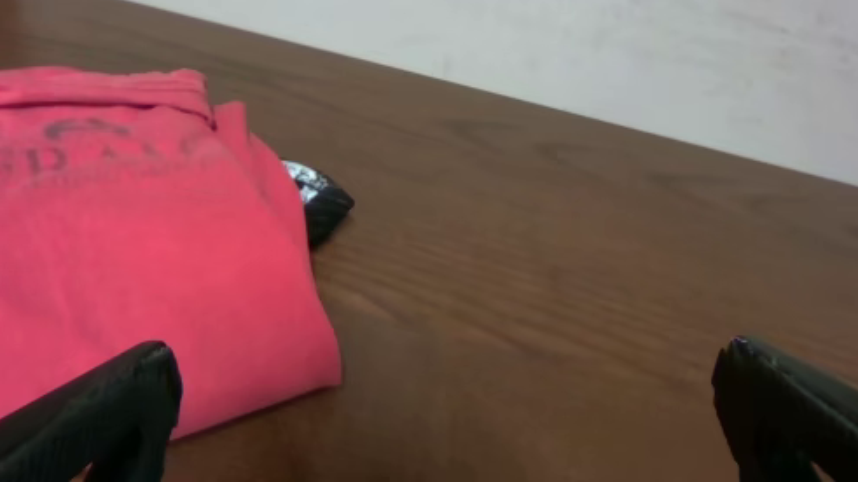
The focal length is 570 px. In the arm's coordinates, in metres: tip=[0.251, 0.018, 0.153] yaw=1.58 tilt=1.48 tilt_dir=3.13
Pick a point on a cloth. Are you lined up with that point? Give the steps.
Cloth: at (98, 227)
Where the gripper would land if it went straight down: below the picture
Offset right in the picture ≈ -0.133 m
Offset up in the picture ≈ 0.134 m
Picture right, in the arm's axes = (cos(yaw), sin(yaw)) = (cos(1.58), sin(1.58)) = (-0.009, 1.000)
Picture up, in the arm's axes = (-sin(yaw), cos(yaw)) = (-1.000, -0.009)
Move = offset right · picture right + offset up · picture up = -0.133 · (-0.009, 1.000) + 0.134 · (-1.000, -0.009) = (-0.133, -0.134) m
Goal = tip + move = (0.251, 0.018) + (-0.133, -0.134) = (0.118, -0.116) m
Length of the move = √((-0.133)² + (-0.134)²) = 0.189 m
Lined up (within 0.02 m)? 0.189 ≥ 0.02, so no
